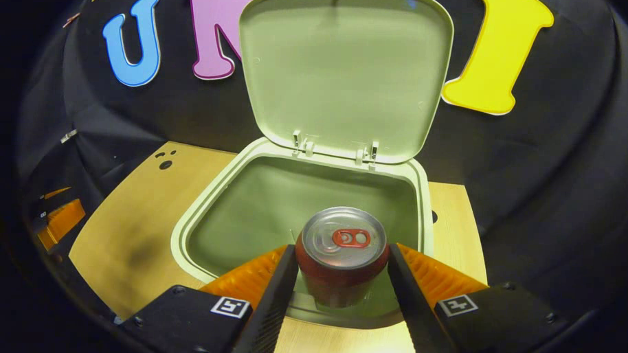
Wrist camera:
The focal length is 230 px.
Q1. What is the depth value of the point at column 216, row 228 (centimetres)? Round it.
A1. around 21 cm

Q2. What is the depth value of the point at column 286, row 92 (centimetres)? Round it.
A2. around 21 cm

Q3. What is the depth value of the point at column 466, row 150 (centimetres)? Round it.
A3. around 41 cm

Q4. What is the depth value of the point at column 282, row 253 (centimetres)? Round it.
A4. around 13 cm

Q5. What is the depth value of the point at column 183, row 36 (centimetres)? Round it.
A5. around 30 cm

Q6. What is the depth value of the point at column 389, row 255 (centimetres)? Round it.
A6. around 13 cm

